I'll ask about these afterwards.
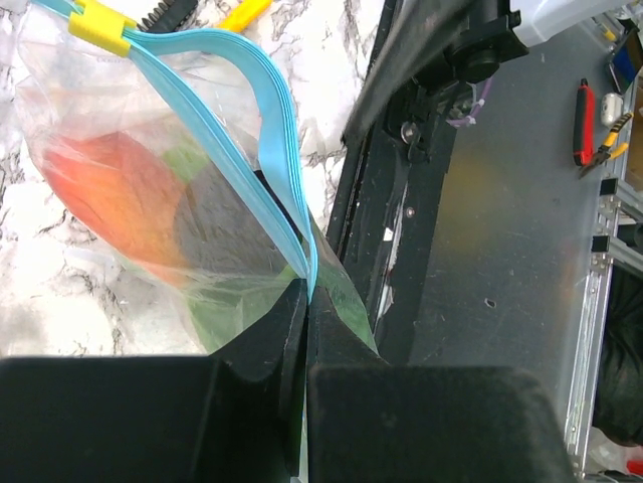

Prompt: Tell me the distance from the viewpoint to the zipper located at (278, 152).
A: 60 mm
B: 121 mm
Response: B: 121 mm

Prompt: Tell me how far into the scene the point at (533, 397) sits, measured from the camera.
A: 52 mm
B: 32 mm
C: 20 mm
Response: B: 32 mm

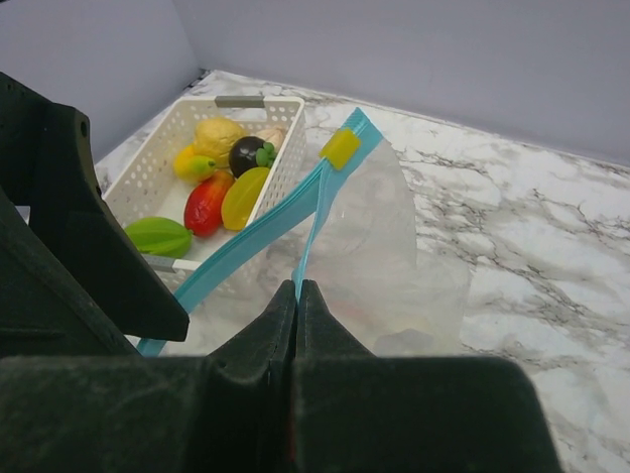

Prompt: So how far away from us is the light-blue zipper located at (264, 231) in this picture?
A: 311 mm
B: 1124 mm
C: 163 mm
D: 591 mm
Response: C: 163 mm

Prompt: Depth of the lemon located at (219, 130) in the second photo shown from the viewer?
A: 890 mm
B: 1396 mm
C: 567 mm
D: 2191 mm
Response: C: 567 mm

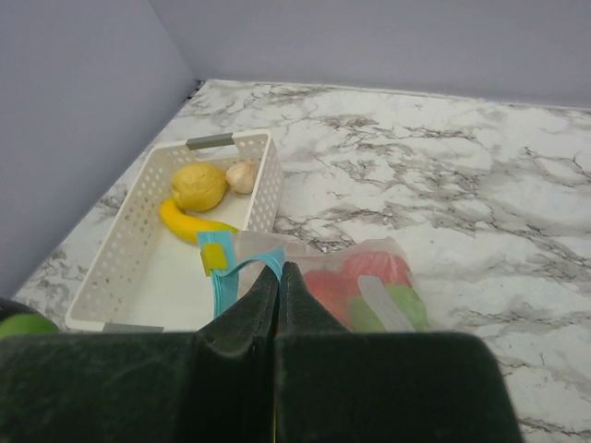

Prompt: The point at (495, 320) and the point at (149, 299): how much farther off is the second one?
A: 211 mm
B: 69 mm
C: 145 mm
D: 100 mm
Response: C: 145 mm

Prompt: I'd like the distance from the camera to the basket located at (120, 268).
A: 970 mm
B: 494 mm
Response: B: 494 mm

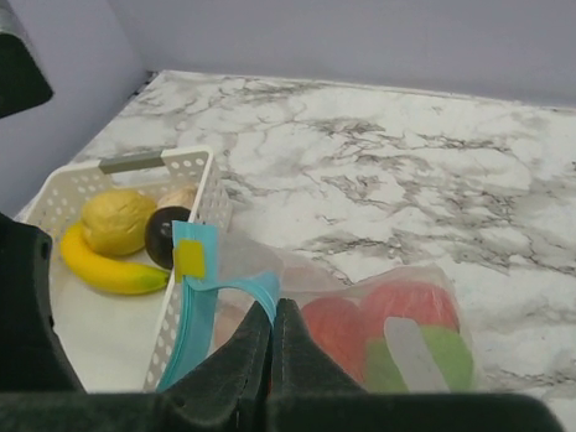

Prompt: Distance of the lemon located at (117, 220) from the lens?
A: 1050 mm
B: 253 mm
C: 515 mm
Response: C: 515 mm

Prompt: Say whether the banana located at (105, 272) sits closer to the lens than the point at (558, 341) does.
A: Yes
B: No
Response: B: No

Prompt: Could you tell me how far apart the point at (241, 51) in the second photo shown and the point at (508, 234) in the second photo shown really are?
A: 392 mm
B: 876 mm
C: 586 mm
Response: C: 586 mm

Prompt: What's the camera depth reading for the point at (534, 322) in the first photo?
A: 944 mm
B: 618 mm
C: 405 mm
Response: B: 618 mm

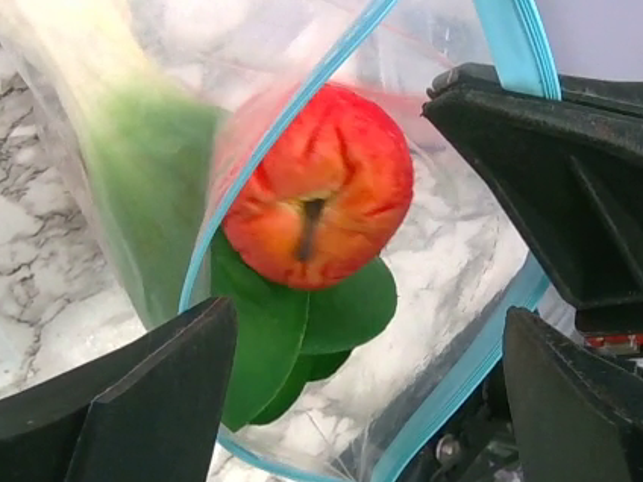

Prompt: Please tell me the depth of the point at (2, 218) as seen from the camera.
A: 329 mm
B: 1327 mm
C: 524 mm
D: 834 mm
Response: A: 329 mm

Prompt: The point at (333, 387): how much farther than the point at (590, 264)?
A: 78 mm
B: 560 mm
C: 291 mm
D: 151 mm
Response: C: 291 mm

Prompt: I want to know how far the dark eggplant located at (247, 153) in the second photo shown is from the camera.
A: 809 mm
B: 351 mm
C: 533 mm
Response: C: 533 mm

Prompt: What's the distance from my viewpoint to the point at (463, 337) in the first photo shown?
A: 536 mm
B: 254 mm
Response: A: 536 mm

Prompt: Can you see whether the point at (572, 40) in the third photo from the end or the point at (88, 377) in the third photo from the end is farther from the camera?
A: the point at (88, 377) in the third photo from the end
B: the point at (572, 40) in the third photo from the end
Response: B: the point at (572, 40) in the third photo from the end

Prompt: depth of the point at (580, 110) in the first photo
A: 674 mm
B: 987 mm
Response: A: 674 mm

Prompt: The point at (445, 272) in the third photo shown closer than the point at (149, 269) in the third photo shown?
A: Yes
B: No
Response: A: Yes

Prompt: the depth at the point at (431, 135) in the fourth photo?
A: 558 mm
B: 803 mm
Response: A: 558 mm

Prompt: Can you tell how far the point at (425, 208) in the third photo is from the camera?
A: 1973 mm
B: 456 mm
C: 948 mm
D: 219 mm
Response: B: 456 mm

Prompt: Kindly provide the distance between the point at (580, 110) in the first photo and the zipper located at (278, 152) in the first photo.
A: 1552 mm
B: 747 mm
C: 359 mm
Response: B: 747 mm

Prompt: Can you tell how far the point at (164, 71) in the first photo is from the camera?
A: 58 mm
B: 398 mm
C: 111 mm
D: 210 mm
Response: C: 111 mm

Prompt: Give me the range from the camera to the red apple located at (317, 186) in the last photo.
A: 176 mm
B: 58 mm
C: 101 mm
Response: A: 176 mm

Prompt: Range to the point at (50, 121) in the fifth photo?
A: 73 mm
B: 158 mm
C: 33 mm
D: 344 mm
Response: D: 344 mm

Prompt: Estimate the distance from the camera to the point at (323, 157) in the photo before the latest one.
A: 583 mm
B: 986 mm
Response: A: 583 mm

